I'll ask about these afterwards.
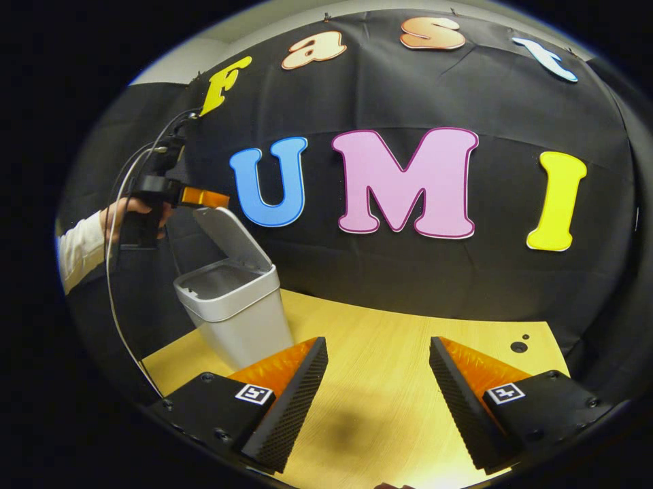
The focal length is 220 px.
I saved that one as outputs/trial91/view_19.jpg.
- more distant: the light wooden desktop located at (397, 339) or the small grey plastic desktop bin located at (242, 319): The light wooden desktop.
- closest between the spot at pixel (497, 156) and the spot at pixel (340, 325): The spot at pixel (497, 156).
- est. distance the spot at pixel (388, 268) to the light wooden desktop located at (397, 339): 25.4cm.
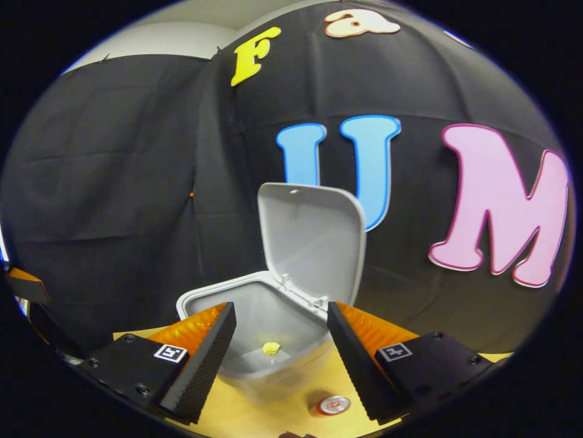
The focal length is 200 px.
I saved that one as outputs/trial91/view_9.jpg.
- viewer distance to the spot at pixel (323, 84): 40.4cm.
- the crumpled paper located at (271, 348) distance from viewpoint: 42.6cm.
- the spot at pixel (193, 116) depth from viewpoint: 64.3cm.
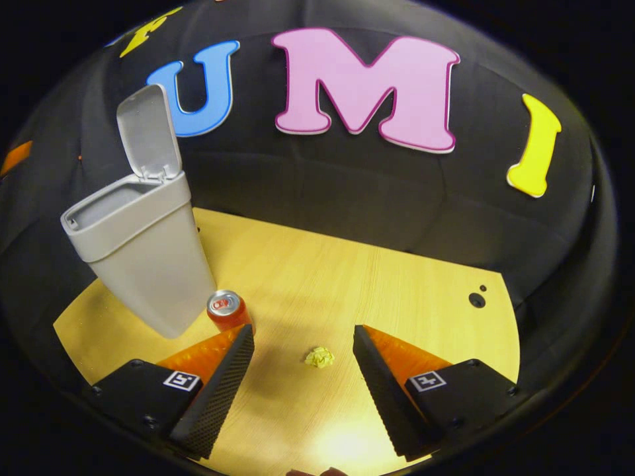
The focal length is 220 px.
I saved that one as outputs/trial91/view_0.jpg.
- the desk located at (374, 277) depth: 50.8cm.
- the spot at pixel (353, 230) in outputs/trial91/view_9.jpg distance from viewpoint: 21.3cm.
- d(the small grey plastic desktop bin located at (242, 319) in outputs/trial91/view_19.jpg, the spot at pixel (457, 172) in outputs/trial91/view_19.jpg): 61.5cm.
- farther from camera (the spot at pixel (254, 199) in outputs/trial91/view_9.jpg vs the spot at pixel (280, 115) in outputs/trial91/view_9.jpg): The spot at pixel (254, 199) in outputs/trial91/view_9.jpg.
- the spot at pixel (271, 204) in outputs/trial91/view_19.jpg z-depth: 71.3cm.
